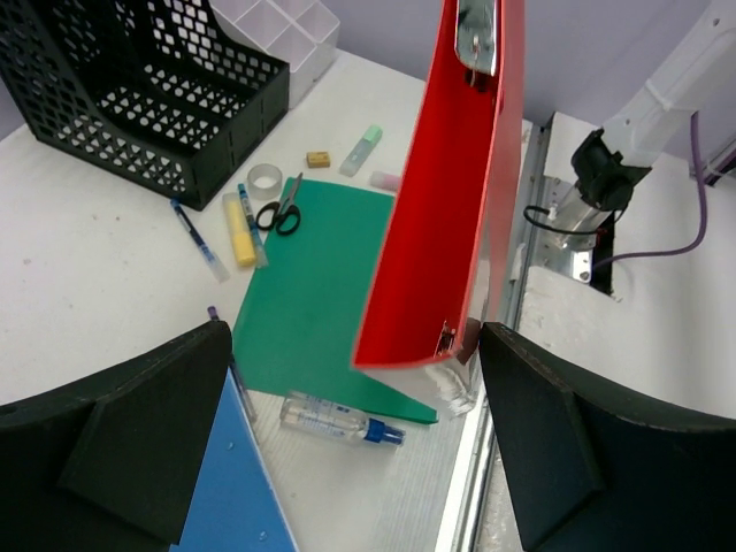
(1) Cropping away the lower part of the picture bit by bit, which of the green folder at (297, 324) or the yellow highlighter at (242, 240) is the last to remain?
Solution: the yellow highlighter
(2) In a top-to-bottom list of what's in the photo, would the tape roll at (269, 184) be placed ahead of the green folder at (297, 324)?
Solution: yes
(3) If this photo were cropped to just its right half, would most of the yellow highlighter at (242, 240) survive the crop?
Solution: no
